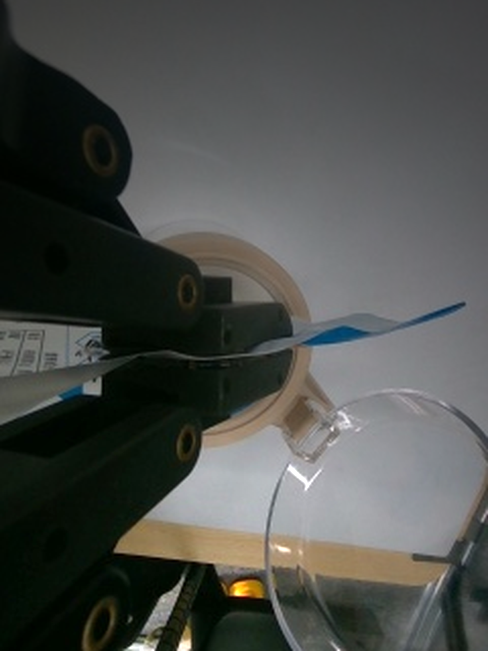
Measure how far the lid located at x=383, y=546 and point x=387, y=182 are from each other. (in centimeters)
25.9
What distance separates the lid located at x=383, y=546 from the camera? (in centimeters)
33.0
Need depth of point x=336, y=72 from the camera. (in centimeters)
22.4
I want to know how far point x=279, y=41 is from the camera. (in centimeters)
21.5
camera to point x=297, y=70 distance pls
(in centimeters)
22.1
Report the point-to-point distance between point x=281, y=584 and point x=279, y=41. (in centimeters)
23.5
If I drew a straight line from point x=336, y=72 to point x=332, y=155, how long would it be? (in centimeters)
4.1
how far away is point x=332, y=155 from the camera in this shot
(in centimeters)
23.6
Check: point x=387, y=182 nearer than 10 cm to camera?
Nope.
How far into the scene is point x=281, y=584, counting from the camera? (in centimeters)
13.8
